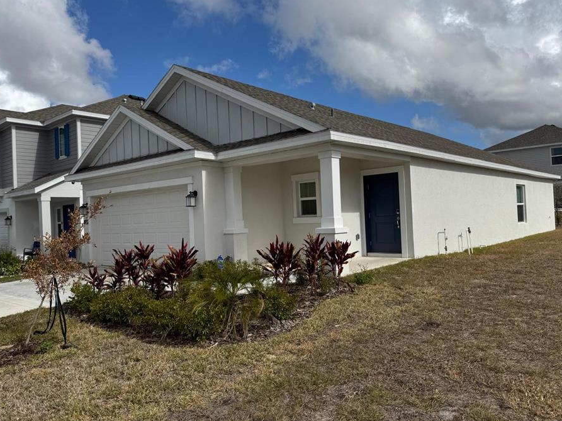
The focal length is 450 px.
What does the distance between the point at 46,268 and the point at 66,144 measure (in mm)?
13460

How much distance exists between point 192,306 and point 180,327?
31 cm

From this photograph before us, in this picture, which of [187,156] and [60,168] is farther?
[60,168]

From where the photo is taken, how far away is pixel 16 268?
1327cm

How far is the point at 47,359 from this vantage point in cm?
512

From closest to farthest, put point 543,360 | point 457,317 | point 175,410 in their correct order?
point 175,410, point 543,360, point 457,317

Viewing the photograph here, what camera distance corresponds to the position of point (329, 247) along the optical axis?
8.26 m

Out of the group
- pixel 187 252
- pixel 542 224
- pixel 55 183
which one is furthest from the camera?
pixel 542 224

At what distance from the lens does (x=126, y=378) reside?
4.39 m

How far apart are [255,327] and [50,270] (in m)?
2.57

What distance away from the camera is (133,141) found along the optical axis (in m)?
12.5

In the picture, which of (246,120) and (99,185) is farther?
(99,185)

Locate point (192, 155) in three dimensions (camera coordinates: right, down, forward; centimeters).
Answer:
(-194, -122, 1005)

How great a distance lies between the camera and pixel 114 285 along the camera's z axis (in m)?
7.45

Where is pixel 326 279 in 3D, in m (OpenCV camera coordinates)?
(0.80, 1.19, 7.82)

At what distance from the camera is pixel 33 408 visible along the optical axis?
3.83m

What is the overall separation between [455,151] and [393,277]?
678 centimetres

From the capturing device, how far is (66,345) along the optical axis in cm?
554

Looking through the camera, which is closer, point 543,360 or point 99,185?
point 543,360

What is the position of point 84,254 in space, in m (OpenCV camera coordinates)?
(-6.17, 1.37, 14.39)

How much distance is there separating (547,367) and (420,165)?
793 centimetres

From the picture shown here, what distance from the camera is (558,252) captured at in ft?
38.8

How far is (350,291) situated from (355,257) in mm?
4110
